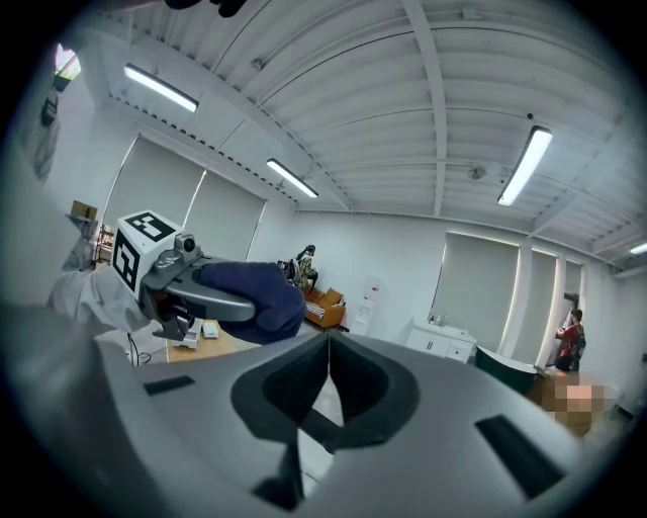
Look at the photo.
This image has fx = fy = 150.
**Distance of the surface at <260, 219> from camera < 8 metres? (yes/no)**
Yes.

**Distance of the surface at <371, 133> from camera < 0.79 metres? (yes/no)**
No.

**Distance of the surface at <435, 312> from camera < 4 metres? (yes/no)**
Yes.

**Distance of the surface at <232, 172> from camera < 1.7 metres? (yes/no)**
No.

